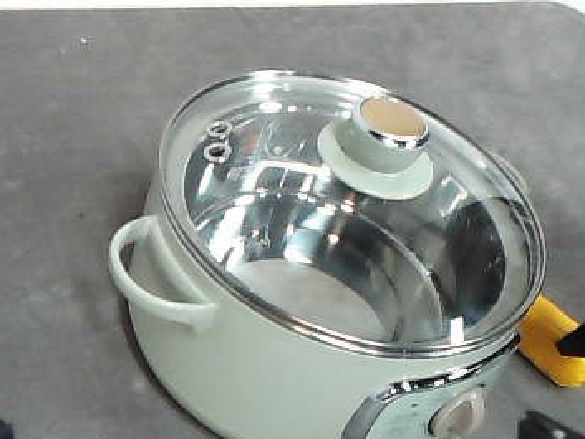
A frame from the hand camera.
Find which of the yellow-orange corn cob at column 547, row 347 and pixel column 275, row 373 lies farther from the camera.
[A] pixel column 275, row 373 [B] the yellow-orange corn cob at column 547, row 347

[B] the yellow-orange corn cob at column 547, row 347

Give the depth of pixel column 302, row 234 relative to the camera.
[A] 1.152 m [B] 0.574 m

[B] 0.574 m

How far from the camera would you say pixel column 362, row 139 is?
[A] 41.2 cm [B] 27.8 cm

[A] 41.2 cm

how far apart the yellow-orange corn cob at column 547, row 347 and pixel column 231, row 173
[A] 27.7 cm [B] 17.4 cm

[A] 27.7 cm

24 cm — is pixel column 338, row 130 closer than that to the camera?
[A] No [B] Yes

[A] No

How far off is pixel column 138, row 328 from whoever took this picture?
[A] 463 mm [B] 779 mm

[A] 463 mm

